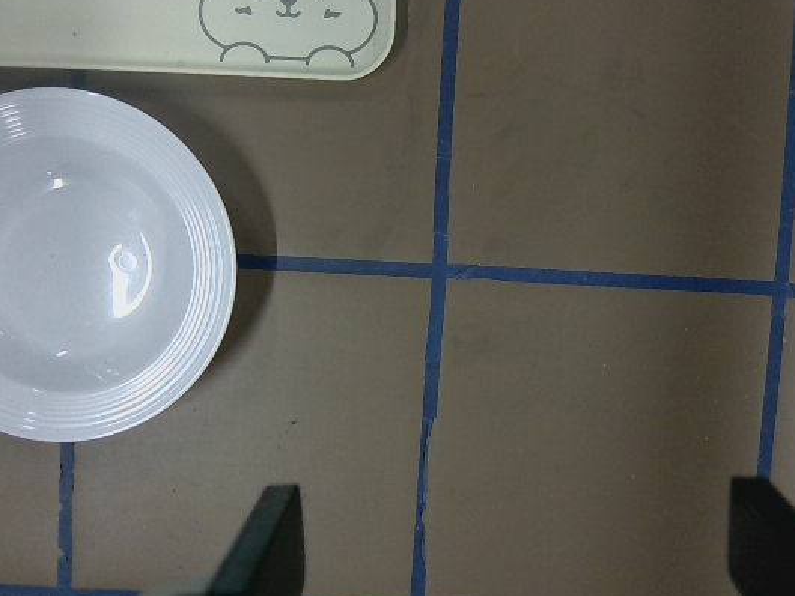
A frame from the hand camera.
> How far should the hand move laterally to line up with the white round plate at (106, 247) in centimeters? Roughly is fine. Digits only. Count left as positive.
+25
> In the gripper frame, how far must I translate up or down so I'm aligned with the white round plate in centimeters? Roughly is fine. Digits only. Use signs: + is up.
+3
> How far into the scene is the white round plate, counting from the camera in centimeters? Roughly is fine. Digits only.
46
